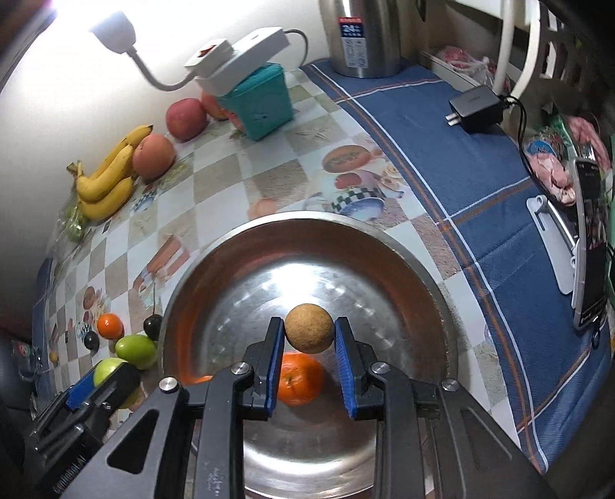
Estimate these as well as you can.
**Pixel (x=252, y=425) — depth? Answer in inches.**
Estimated at 6.4in.

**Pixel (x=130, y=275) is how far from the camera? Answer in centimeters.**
The camera is 25.2cm from pixel (x=130, y=275).

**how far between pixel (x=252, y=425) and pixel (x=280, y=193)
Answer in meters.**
About 0.222m.

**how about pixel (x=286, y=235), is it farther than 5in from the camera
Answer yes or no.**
Yes.

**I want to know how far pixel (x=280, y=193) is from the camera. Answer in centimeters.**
Maybe 23.3cm.

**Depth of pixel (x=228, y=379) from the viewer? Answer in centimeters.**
I'd estimate 7.2cm.

